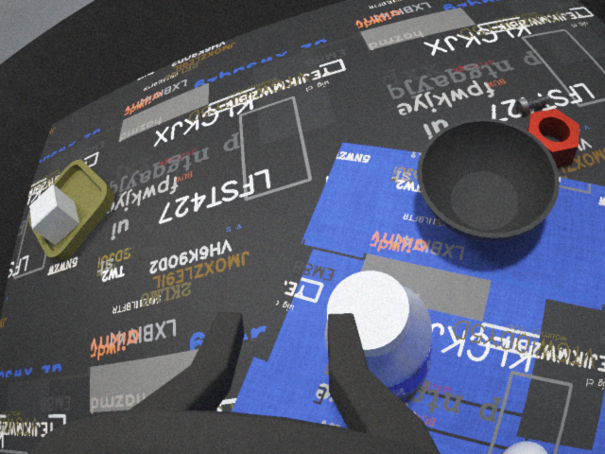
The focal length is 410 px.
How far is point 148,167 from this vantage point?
380 mm

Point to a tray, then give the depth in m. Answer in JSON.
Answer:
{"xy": [83, 202], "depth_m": 0.384}

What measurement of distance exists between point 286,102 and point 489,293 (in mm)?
245

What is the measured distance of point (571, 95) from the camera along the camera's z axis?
0.28 metres

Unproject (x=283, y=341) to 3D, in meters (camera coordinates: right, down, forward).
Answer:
(-0.012, 0.073, 0.252)

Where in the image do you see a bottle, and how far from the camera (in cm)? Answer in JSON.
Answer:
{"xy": [388, 328], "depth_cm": 13.7}

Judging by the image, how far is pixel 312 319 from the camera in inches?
10.03

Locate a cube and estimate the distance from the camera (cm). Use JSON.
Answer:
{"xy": [54, 215], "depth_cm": 34.3}

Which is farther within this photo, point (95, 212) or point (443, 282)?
point (95, 212)

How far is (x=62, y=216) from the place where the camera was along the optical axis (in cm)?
35.0

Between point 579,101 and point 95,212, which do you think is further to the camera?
point 95,212

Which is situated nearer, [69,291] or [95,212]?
[69,291]

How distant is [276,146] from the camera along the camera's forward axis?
1.121 ft

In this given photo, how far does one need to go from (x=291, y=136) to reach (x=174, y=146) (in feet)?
0.41

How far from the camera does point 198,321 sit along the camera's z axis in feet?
0.92

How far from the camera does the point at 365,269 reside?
26.1 cm

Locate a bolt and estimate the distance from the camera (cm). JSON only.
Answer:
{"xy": [531, 103], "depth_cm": 27.7}

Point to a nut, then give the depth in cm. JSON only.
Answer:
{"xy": [559, 130], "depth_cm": 25.9}

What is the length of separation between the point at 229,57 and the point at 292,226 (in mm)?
255

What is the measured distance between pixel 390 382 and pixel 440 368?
7.6cm

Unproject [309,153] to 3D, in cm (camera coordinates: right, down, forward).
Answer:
(0.6, -6.0, 32.6)

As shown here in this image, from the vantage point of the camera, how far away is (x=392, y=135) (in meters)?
0.31

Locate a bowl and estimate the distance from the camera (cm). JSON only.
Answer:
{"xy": [488, 179], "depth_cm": 26.1}
